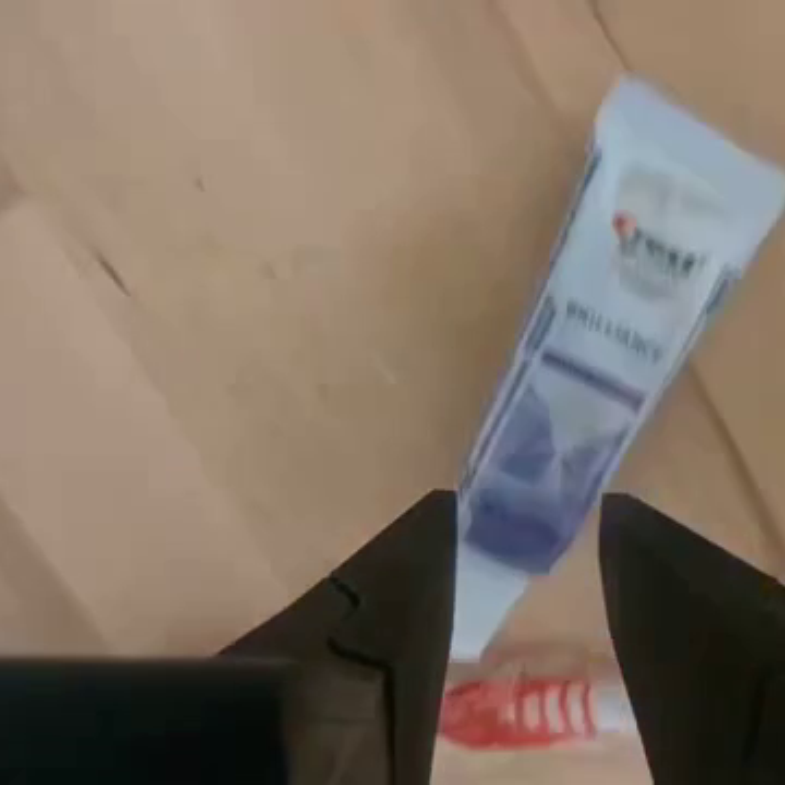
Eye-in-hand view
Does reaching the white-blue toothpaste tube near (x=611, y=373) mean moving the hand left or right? right
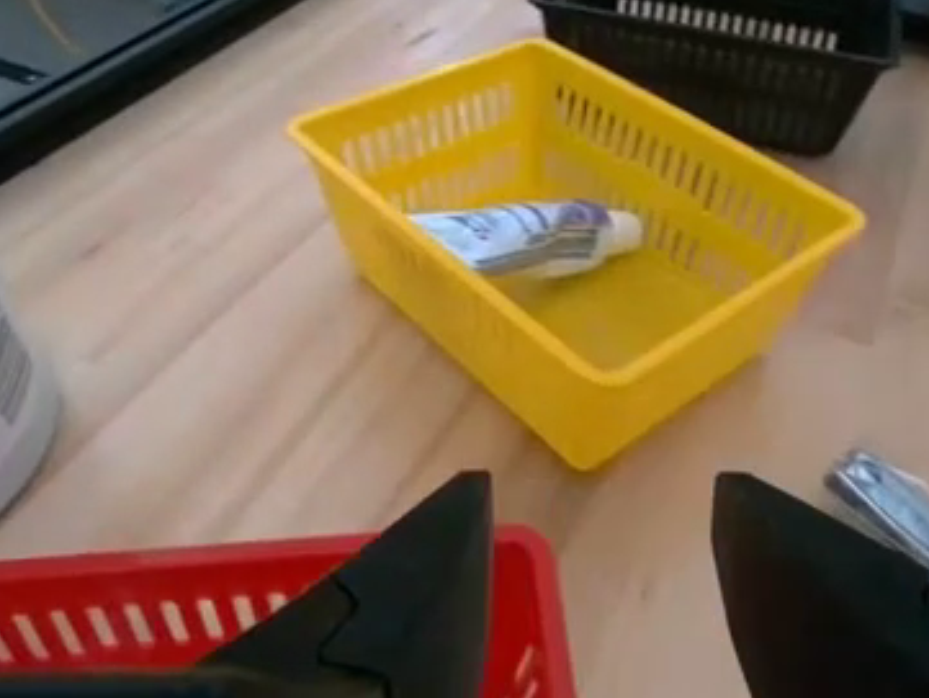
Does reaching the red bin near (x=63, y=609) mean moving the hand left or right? left
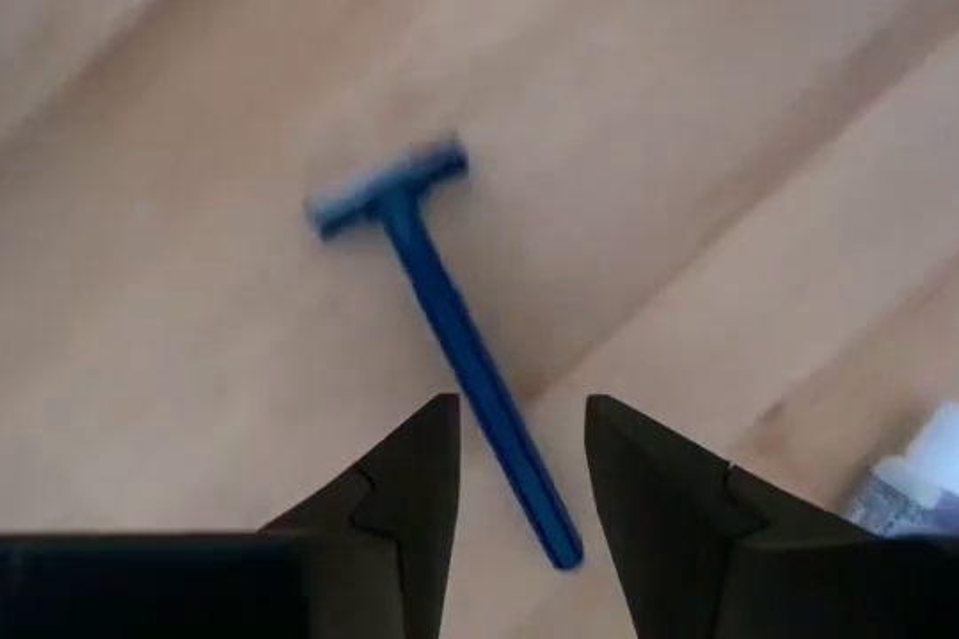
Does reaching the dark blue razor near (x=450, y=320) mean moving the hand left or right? left
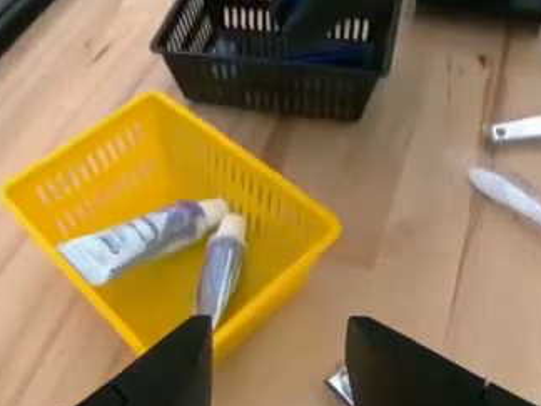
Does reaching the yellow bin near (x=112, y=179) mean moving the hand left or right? left
